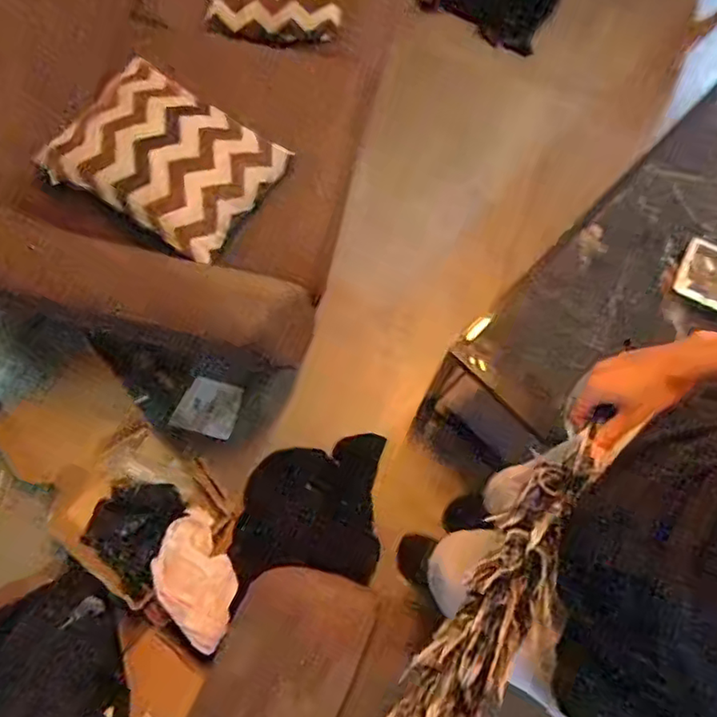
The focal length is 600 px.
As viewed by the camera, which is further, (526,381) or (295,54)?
(295,54)

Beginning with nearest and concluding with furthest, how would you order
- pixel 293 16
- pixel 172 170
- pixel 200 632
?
pixel 172 170, pixel 200 632, pixel 293 16

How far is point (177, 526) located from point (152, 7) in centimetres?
108.6

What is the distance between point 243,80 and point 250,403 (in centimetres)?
78.1

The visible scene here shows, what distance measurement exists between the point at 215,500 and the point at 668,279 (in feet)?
3.245

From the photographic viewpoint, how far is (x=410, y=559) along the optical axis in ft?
4.753

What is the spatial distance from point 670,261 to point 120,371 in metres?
1.201

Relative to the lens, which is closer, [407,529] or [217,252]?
[217,252]

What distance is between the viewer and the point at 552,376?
39.21 inches

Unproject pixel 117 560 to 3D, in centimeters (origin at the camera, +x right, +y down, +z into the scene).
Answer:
(-53.1, 44.5, 131.9)

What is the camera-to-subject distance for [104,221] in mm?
1152

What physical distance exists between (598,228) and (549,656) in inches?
29.53

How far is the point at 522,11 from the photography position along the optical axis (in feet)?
5.770

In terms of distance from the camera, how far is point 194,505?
1.268m

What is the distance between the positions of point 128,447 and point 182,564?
27.4cm

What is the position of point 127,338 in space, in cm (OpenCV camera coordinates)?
(-55.2, -4.9, 143.3)

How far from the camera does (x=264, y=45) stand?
1.340 m

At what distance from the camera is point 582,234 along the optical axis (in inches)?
40.78

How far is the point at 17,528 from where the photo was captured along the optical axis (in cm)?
147.1

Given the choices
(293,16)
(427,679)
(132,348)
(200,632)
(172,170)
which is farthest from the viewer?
(132,348)

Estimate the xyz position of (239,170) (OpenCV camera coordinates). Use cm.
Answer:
(-20.6, -32.5, 103.9)

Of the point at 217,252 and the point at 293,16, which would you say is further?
the point at 293,16

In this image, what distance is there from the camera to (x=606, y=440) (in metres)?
0.623
